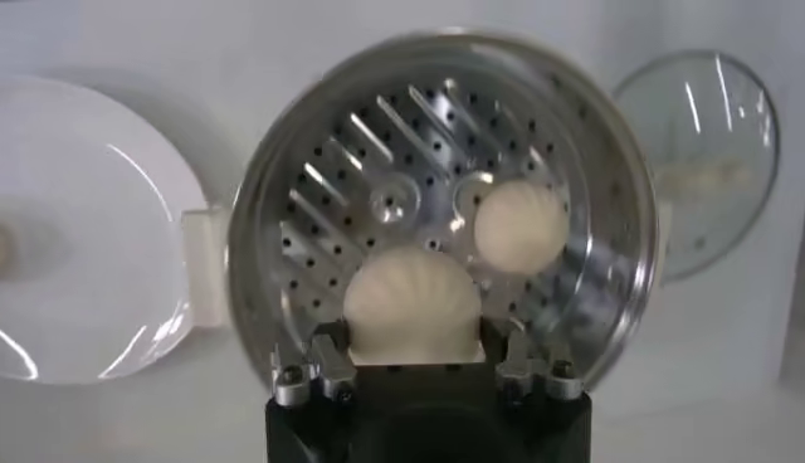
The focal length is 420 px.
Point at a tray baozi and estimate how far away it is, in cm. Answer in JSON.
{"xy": [522, 224], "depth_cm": 31.1}
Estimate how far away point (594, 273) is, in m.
0.349
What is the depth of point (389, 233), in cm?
34.0
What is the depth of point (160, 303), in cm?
45.9
